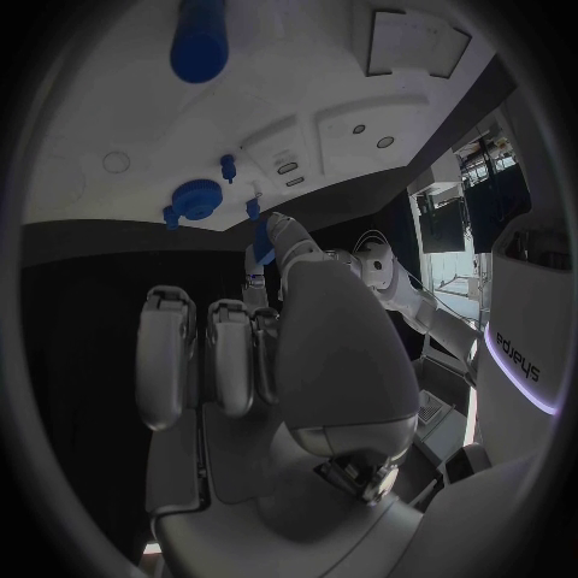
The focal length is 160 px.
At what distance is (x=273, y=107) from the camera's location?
9.2 cm

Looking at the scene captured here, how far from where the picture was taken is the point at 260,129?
0.111 m

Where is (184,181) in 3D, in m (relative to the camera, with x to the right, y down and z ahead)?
(-0.104, -0.089, 0.135)

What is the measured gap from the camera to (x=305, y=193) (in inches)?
10.60

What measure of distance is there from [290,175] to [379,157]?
12.8cm

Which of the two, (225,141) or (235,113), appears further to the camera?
(225,141)

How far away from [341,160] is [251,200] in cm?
13.9

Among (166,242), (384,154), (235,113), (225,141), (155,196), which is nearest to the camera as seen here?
(235,113)

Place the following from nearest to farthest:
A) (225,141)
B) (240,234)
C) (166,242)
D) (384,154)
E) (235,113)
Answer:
(235,113) < (225,141) < (384,154) < (166,242) < (240,234)

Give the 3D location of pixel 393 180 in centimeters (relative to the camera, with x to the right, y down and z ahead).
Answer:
(23.6, -18.9, 27.6)

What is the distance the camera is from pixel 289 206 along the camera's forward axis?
1.059 ft

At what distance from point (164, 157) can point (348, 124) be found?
0.162m

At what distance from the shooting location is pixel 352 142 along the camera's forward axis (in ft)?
0.459

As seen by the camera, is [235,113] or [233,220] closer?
[235,113]

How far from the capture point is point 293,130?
0.117 metres

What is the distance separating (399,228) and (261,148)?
140.9cm

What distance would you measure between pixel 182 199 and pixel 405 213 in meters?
1.532

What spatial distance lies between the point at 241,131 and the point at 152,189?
0.102m

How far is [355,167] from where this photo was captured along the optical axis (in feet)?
0.664

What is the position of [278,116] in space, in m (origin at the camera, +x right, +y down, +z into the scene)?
(-0.005, -0.109, 0.100)

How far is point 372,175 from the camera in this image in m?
0.244

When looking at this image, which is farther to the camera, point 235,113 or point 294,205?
point 294,205

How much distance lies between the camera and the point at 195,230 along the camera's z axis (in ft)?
0.920
